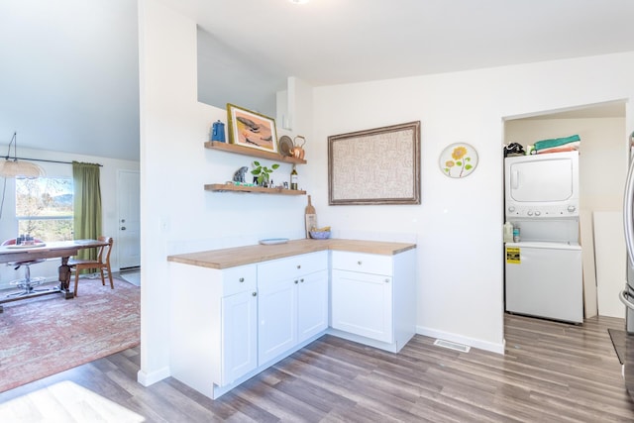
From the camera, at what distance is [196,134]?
242 cm

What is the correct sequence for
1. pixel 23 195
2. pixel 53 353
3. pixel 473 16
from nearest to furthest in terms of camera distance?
pixel 473 16, pixel 53 353, pixel 23 195

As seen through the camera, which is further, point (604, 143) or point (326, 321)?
point (604, 143)

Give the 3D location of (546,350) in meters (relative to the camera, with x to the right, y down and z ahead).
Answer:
(1.98, 1.20, 2.67)

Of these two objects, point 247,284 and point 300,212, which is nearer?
point 247,284

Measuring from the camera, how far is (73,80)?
329cm

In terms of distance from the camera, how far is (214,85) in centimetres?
352

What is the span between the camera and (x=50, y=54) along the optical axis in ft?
9.34

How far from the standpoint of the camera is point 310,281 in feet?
8.67

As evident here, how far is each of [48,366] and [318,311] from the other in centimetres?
215

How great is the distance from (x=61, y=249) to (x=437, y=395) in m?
4.73

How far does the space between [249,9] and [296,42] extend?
0.50 meters

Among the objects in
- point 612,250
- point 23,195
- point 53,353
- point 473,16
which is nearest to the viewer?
point 473,16

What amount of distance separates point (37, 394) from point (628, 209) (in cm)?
369

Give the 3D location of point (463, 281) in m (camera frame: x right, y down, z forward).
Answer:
(1.31, 0.63, 2.77)

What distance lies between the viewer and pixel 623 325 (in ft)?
10.5

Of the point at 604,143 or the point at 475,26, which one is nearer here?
the point at 475,26

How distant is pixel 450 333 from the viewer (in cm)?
283

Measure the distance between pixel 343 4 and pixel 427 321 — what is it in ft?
8.89

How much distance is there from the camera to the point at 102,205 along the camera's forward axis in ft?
19.1

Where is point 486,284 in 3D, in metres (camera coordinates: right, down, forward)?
(1.47, 0.63, 2.67)

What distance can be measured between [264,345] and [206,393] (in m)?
0.45

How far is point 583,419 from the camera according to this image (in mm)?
1757
